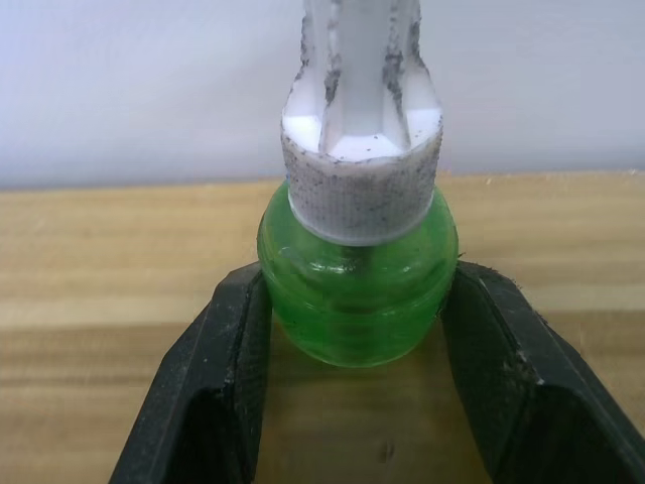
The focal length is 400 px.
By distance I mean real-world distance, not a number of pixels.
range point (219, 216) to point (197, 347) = 0.078 m
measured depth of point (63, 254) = 0.126 m
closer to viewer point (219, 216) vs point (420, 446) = Point (420, 446)
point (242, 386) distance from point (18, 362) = 0.079 m
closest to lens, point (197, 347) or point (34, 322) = Point (197, 347)
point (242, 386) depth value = 0.063 m
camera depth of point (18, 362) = 0.103 m
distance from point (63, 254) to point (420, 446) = 0.119 m
